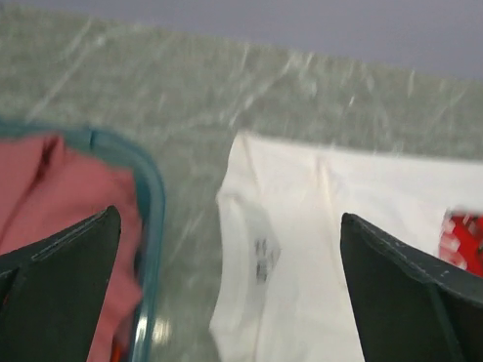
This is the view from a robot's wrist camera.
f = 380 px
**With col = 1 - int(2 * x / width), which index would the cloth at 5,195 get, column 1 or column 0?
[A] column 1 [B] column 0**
[A] column 1

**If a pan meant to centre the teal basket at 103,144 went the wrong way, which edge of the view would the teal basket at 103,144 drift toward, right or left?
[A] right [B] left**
[B] left

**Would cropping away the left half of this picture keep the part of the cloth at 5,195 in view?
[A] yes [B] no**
[B] no

